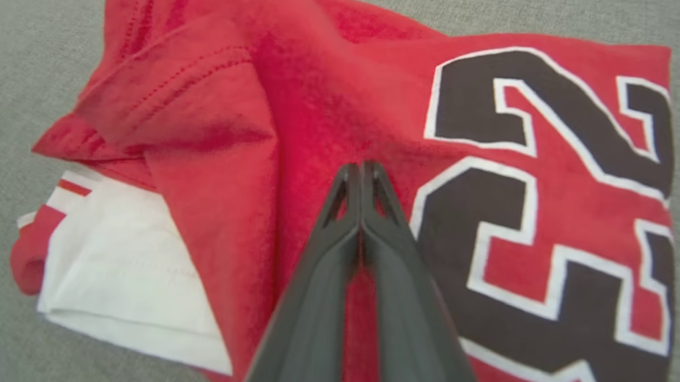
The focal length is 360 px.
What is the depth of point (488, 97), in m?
0.105
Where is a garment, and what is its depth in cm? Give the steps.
Location: (267, 80)
Endpoints: (88, 166), (668, 199)
Size in the image = sqrt((668 - 88)**2 + (199 - 166)**2) = 581 px
Actual size ~ 19.2 cm
Distance from the camera = focal length * actual size / size in the image = 360 * 19.2 / 581 = 11.9 cm
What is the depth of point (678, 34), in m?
0.156
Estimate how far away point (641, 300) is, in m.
0.077
